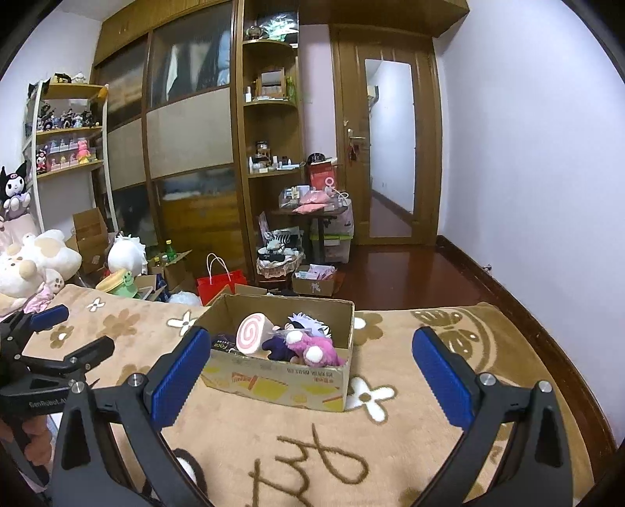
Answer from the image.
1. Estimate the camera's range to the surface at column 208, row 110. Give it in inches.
44.7 inches
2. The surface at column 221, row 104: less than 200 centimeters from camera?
Yes
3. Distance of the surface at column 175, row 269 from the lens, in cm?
120.9 centimeters
